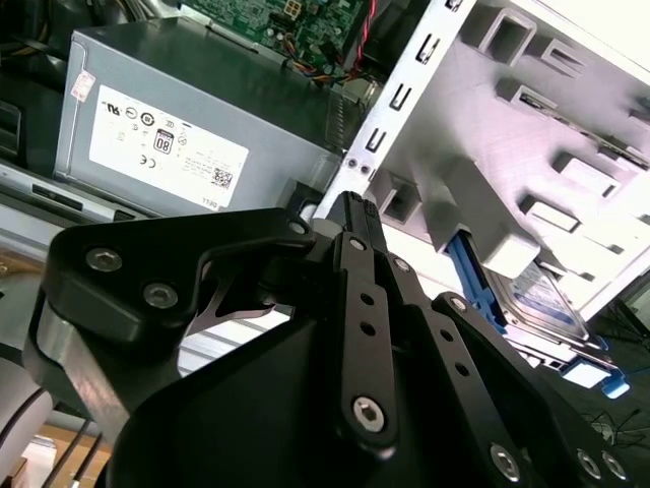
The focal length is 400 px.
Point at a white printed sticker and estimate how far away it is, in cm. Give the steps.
Pixel: (140, 141)
Opposite edges: (94, 121), (237, 180)
Size in the image = √((237 − 94)² + (180 − 121)²) = 155 px
Actual size ≈ 7.7 cm
Distance = focal length × actual size / size in the image = 400 × 7.7 / 155 = 19.9 cm
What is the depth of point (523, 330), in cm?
26.9
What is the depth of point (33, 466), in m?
0.790
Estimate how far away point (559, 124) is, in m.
0.342
